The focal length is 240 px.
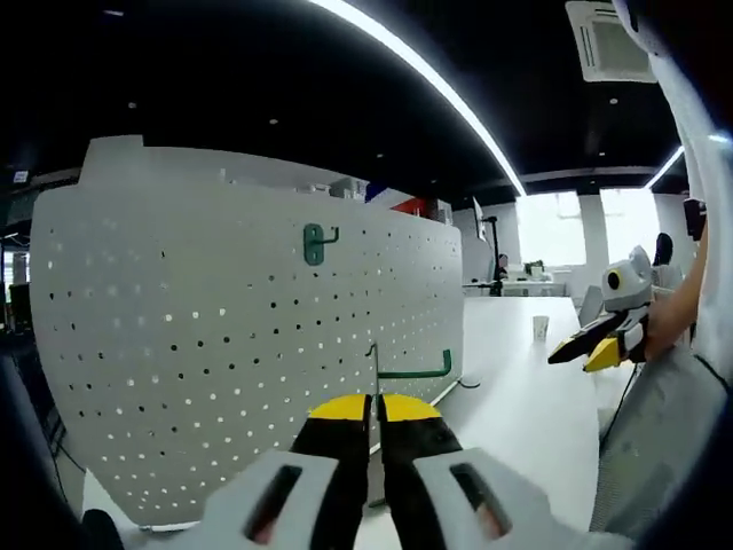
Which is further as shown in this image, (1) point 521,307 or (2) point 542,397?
(1) point 521,307

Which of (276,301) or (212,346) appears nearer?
(212,346)

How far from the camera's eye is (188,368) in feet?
0.507

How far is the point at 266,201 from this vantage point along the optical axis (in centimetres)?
21.1

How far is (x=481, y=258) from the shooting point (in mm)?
5052

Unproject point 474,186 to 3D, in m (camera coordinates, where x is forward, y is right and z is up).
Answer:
(4.630, 2.258, 2.017)

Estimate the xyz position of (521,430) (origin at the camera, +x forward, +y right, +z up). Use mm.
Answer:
(298, 262, -261)

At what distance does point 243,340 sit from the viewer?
19.6 centimetres

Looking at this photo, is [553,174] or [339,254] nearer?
[339,254]

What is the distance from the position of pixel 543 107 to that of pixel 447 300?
11.097 ft

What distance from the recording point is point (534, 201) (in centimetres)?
464.9

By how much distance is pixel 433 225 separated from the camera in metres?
0.441

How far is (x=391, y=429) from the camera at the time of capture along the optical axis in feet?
0.231

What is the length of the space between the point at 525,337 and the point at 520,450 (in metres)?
0.641

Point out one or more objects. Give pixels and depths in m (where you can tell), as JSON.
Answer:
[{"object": "hook assembly", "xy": [407, 375]}, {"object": "white perforated mounting plate", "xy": [229, 344], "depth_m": 0.186}, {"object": "paper cup", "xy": [540, 327], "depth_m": 0.728}]

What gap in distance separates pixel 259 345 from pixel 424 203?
17.740 feet

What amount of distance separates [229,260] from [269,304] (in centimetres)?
5.7

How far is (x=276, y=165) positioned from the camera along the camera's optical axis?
2711 millimetres
